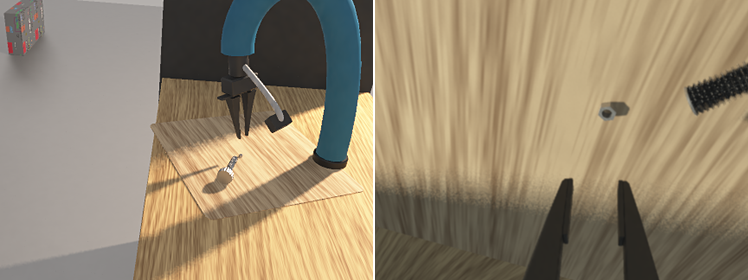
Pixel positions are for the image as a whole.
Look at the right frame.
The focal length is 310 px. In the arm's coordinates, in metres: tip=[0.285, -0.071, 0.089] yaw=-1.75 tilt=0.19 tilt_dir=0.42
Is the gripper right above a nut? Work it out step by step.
Nut: pixel (606, 115)
Going straight down, the gripper lands at: (609, 111)
Gap right in the picture ≈ -0.001 m
Gap up in the picture ≈ 0.000 m
Picture right, in the arm's axes = (cos(yaw), sin(yaw)) = (cos(-1.75), sin(-1.75)) = (-0.178, -0.984)
Picture up, in the arm's axes = (-sin(yaw), cos(yaw)) = (0.984, -0.178)
Move = gap right × picture right + gap up × picture up = -0.001 × (-0.178, -0.984) + 0.000 × (0.984, -0.178) = (0.000, 0.001) m
New position = tip + move = (0.285, -0.071) + (0.000, 0.001) = (0.285, -0.070) m
Distance to move = √(0.000² + 0.001²) = 0.001 m
Lined up (within 0.02 m)? 0.001 < 0.02, so yes
